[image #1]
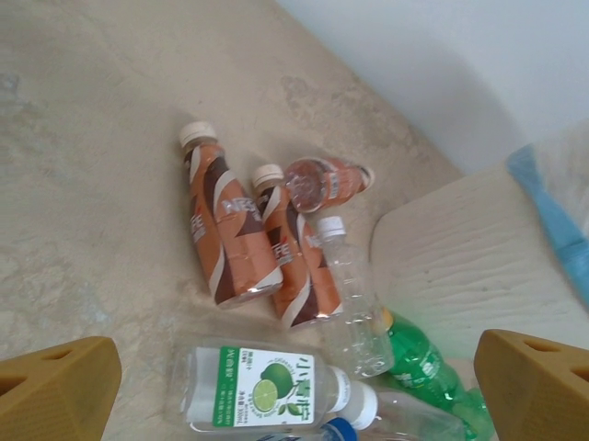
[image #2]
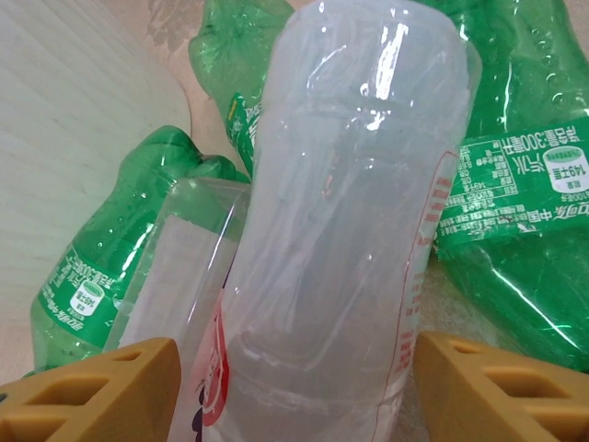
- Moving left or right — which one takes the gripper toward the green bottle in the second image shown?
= left
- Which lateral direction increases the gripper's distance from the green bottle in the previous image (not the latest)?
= left
